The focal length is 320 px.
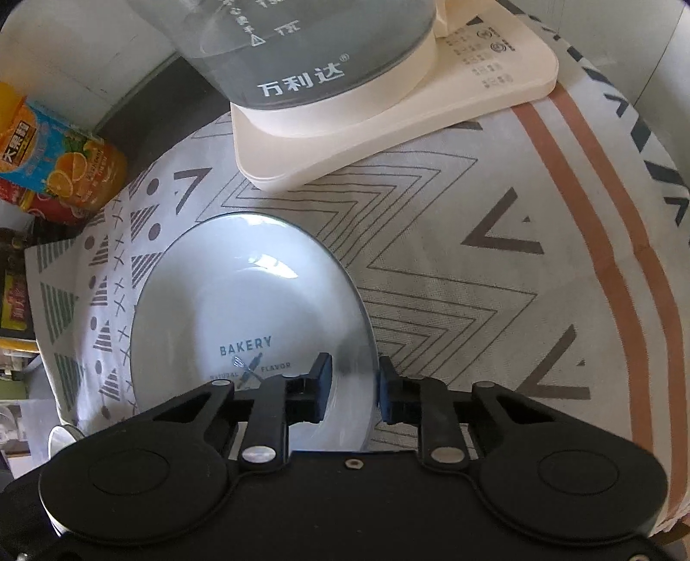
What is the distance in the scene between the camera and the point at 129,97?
9.18 inches

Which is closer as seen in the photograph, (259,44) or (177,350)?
(259,44)

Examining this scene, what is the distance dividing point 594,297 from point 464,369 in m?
0.081

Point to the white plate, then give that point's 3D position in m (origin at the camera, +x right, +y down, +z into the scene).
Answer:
(250,302), at (-0.061, 0.010, 0.184)

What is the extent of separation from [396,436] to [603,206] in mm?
173

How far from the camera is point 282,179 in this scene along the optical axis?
17.6 cm

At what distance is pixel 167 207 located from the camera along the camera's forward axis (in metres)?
0.228

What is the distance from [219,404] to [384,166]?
0.153 metres

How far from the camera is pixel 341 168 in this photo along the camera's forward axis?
18.6 cm

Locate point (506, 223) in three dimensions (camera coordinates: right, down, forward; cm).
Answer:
(8.1, -3.3, 15.6)

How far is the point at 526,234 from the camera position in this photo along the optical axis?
152 millimetres

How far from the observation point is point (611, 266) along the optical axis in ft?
0.439

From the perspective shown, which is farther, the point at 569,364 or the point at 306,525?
the point at 569,364

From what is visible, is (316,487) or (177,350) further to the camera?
(177,350)

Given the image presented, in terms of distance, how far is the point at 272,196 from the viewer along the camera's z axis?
0.198 m

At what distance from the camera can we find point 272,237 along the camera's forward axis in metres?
0.155

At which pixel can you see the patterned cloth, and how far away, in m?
(475, 281), 0.156 m

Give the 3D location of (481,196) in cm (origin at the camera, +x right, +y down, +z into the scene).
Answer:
(6.9, -4.8, 16.2)

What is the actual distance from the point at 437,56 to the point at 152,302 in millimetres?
240
